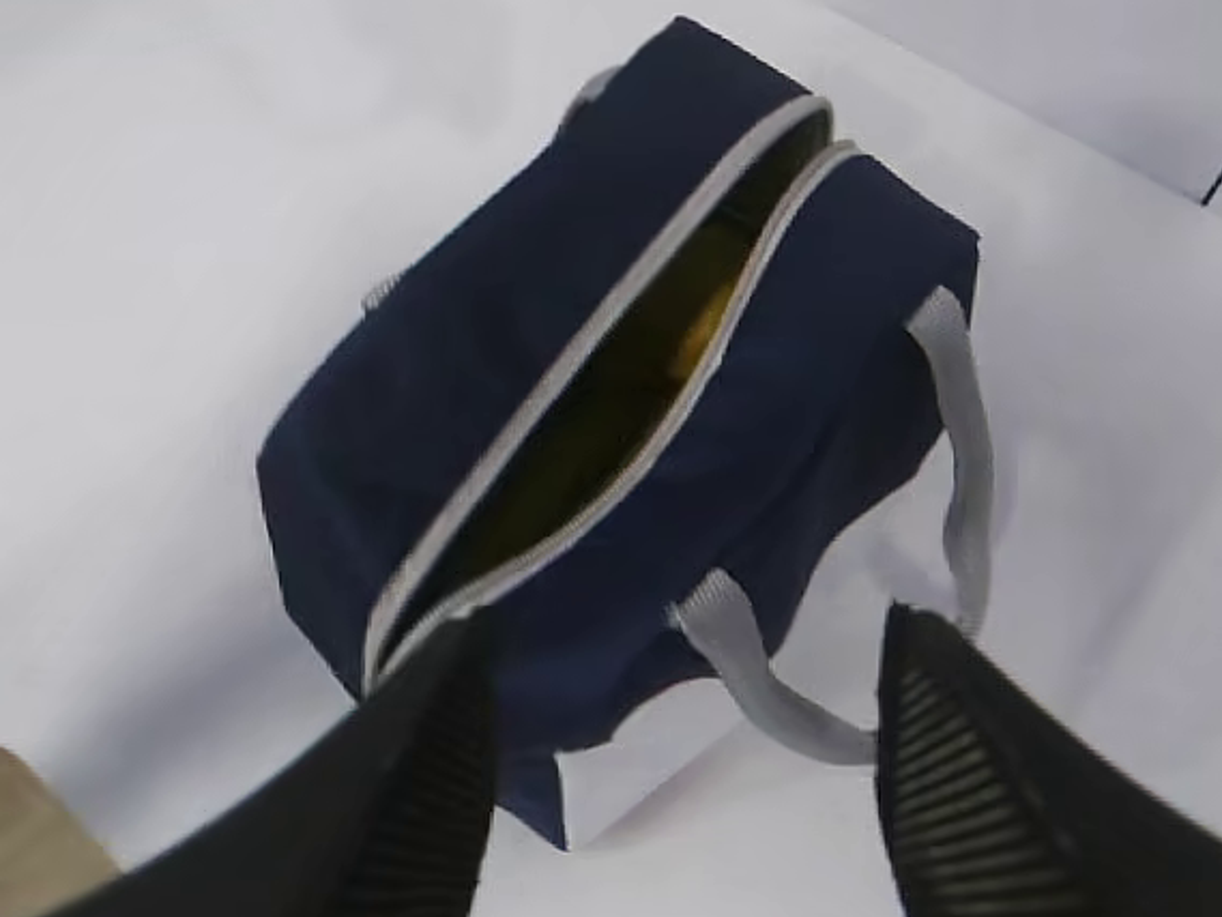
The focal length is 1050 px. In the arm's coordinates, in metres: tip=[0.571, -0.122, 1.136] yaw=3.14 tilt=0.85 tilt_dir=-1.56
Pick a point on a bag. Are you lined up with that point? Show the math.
Bag: pixel (694, 469)
Spot straight below the gripper: (682, 866)
Offset right in the picture ≈ 0.004 m
Offset up in the picture ≈ 0.091 m
Picture right, in the arm's axes = (cos(yaw), sin(yaw)) = (cos(3.14), sin(3.14)) = (-1.000, 0.002)
Picture up, in the arm's axes = (-sin(yaw), cos(yaw)) = (-0.002, -1.000)
Move = offset right * picture right + offset up * picture up = 0.004 * (-1.000, 0.002) + 0.091 * (-0.002, -1.000) = (-0.004, -0.091) m
Target = tip + move = (0.571, -0.122) + (-0.004, -0.091) = (0.567, -0.213) m
Length of the move = sqrt((-0.004)^2 + (-0.091)^2) = 0.091 m
Lined up (within 0.02 m)? 0.091 >= 0.02, so no
